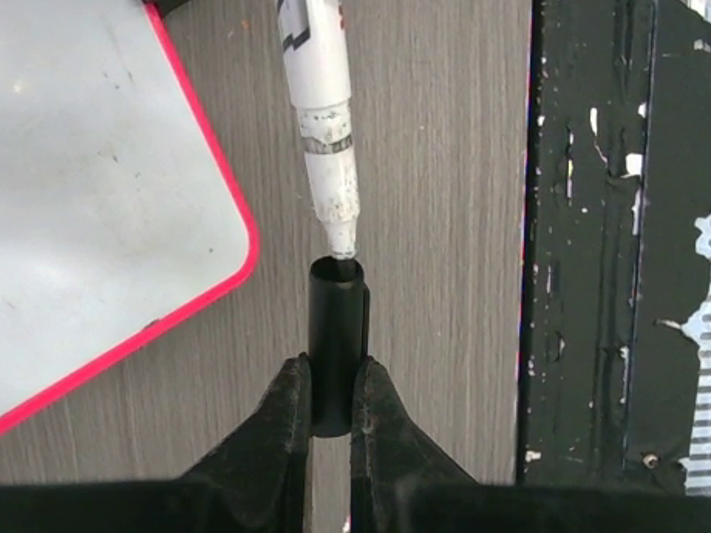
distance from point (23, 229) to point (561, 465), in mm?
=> The straight-line distance between point (23, 229) and point (561, 465) is 322 mm.
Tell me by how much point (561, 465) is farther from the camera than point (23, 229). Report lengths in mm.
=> The difference in camera distance, point (561, 465) minus point (23, 229), is 147 mm.
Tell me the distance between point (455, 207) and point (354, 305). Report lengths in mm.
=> The estimated distance from point (354, 305) to point (455, 207) is 254 mm.
